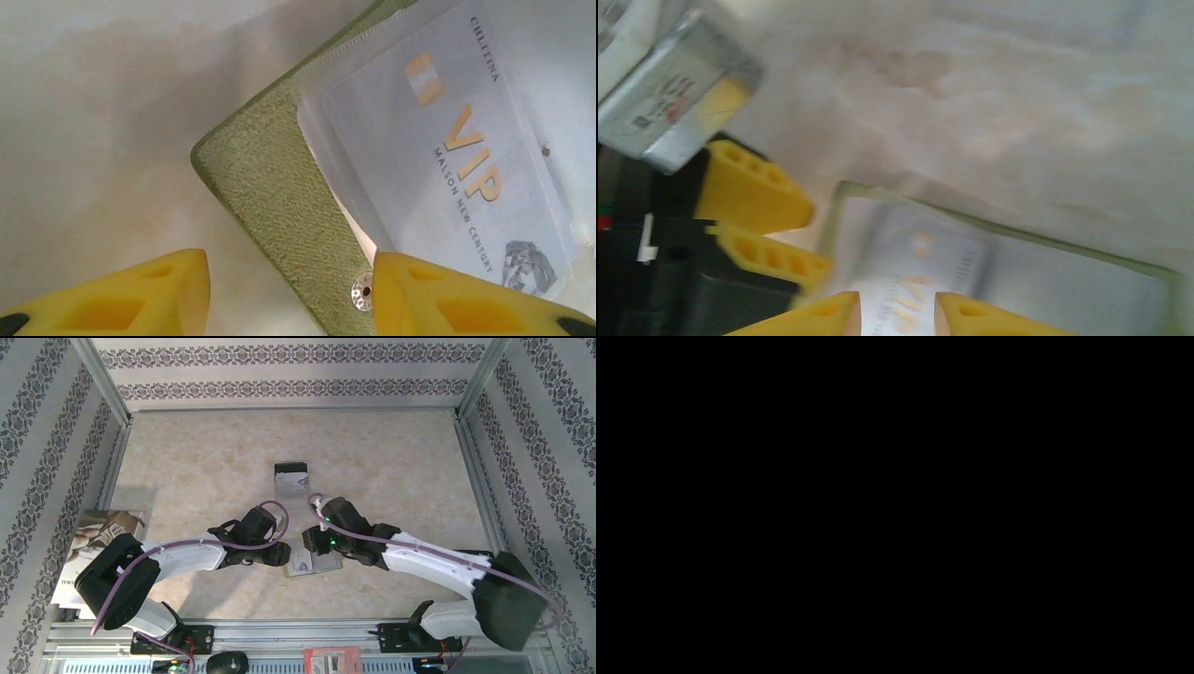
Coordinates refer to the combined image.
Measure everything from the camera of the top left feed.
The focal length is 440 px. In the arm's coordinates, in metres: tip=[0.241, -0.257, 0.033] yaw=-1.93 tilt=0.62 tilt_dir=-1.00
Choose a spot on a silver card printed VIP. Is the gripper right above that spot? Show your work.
Silver card printed VIP: pixel (461, 155)
Spot straight below the gripper: (266, 254)
Gap right in the image ≈ 0.052 m
Gap up in the image ≈ 0.025 m
Image right, in the arm's axes = (cos(yaw), sin(yaw)) = (cos(-1.93), sin(-1.93)) = (-0.352, -0.936)
Image up, in the arm's axes = (-sin(yaw), cos(yaw)) = (0.936, -0.352)
Move = gap right × image right + gap up × image up = 0.052 × (-0.352, -0.936) + 0.025 × (0.936, -0.352) = (0.005, -0.057) m
New position = tip + move = (0.241, -0.257) + (0.005, -0.057) = (0.246, -0.314) m
Distance to move = √(0.005² + (-0.057)²) = 0.057 m
Lined up (within 0.02 m)? 0.057 ≥ 0.02, so no
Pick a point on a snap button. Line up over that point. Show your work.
Snap button: pixel (361, 291)
Spot straight below the gripper: (266, 254)
Gap right in the image ≈ 0.027 m
Gap up in the image ≈ -0.013 m
Image right, in the arm's axes = (cos(yaw), sin(yaw)) = (cos(-1.93), sin(-1.93)) = (-0.352, -0.936)
Image up, in the arm's axes = (-sin(yaw), cos(yaw)) = (0.936, -0.352)
Move = gap right × image right + gap up × image up = 0.027 × (-0.352, -0.936) + (-0.013) × (0.936, -0.352) = (-0.022, -0.021) m
New position = tip + move = (0.241, -0.257) + (-0.022, -0.021) = (0.219, -0.278) m
Distance to move = √((-0.022)² + (-0.021)²) = 0.030 m
Lined up to begin with (within 0.02 m)? 0.030 ≥ 0.02, so no
